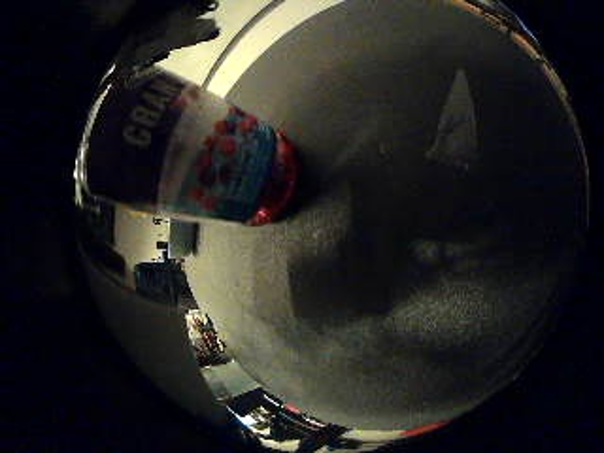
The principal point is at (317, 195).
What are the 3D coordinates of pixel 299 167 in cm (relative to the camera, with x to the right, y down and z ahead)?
(-1.9, -1.5, 8.8)

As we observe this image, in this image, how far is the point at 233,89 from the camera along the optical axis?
17.41 inches

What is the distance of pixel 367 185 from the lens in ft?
0.219

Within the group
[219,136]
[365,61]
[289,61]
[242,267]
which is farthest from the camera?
[289,61]

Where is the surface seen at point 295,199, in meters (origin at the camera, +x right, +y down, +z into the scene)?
(-0.021, 0.006, 0.089)

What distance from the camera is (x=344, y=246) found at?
0.066m

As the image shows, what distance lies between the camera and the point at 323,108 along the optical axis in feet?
0.313

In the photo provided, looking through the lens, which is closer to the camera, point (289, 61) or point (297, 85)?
point (297, 85)

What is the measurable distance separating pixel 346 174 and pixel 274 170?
1.46 inches

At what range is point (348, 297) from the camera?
0.058 m

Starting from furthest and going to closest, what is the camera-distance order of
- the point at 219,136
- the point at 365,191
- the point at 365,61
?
1. the point at 365,61
2. the point at 365,191
3. the point at 219,136

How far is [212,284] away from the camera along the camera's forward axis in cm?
14.6

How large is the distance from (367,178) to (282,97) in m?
0.140

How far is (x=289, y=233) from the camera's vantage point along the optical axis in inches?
3.39

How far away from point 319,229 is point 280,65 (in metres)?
0.275

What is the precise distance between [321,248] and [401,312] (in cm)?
4.9

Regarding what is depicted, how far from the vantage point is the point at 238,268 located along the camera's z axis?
111 mm

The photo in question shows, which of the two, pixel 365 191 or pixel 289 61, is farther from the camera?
pixel 289 61

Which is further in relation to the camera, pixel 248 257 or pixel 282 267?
pixel 248 257

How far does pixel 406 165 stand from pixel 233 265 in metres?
0.170

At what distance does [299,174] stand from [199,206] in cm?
5.8

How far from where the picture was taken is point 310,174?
8.7 centimetres

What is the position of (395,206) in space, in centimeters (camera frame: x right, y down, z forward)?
(2.8, 0.7, 5.8)
